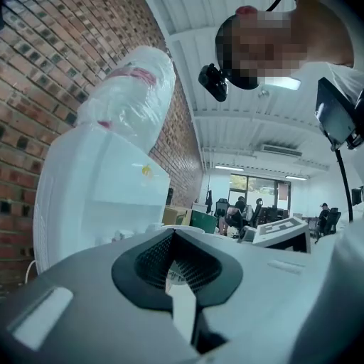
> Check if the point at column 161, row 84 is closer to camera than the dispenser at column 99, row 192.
No
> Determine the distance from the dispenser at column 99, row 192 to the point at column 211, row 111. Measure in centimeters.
Around 275.6 centimeters
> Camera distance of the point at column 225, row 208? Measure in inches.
Around 145.7 inches
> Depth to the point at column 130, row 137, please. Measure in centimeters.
Around 22.4 centimeters
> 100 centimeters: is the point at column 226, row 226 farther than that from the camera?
Yes
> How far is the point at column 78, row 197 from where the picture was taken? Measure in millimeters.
Around 89 millimeters
